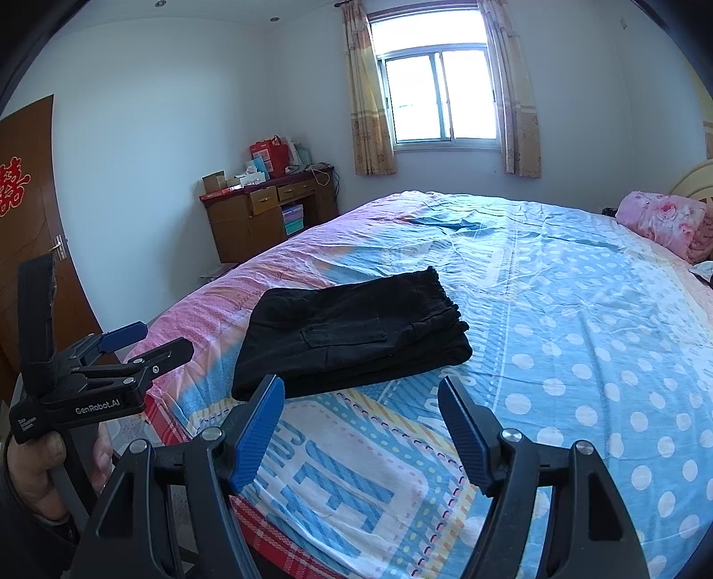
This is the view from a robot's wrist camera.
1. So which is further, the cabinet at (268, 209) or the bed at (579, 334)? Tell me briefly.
Farther: the cabinet
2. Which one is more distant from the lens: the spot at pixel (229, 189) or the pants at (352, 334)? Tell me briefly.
The more distant is the spot at pixel (229, 189).
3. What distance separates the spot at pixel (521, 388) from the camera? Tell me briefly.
I'd say 267 mm.
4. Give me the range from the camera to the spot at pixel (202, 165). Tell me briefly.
1790 mm or so.
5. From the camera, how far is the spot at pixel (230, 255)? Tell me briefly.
Roughly 2032 mm.
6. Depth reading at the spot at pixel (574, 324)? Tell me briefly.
It's about 335 mm away.
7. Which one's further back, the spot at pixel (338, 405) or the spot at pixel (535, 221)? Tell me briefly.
Probably the spot at pixel (535, 221).
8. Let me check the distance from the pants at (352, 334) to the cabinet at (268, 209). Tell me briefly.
Just about 1778 mm.
